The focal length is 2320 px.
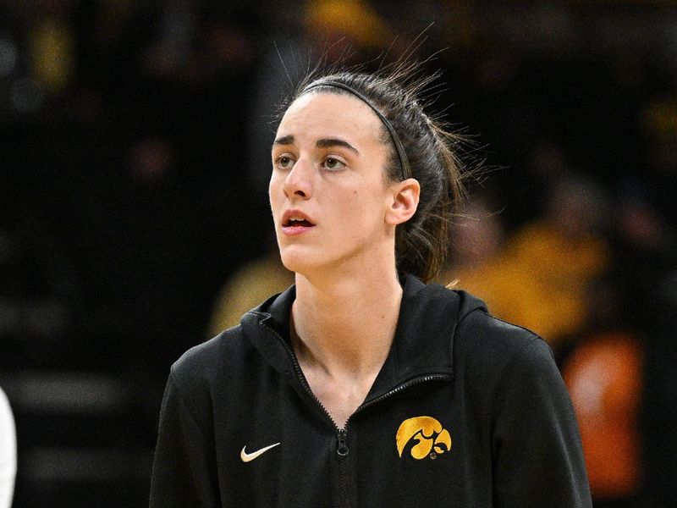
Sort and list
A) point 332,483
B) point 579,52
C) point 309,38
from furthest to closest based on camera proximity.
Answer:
point 579,52
point 309,38
point 332,483

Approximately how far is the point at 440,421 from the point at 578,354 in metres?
7.61

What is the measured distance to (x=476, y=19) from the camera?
18203 millimetres

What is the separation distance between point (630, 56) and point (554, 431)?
12440 mm

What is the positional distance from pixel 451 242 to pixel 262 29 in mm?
8786

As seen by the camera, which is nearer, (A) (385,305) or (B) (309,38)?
(A) (385,305)

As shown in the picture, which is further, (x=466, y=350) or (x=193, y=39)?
(x=193, y=39)

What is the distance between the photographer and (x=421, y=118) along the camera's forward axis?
7238mm

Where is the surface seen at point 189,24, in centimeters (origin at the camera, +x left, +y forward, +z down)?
(109, 1705, -168)

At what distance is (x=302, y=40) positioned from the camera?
16.2 metres

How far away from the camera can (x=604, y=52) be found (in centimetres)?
1880

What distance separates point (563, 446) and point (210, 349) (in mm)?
1167

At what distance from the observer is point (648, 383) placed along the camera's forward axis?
13070mm

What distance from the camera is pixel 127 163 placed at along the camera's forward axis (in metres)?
15.4

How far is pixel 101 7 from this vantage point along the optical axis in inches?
665

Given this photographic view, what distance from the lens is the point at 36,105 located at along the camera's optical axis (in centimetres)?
1595

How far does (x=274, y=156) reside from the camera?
22.3ft

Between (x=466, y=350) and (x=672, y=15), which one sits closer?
(x=466, y=350)

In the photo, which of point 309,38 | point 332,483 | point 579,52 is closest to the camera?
point 332,483

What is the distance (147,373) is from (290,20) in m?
3.70

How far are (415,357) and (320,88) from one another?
0.94m

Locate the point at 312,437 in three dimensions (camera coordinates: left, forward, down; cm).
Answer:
(7, 636, 50)

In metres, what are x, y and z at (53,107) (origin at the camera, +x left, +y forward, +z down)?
(1.97, 16.02, -1.01)
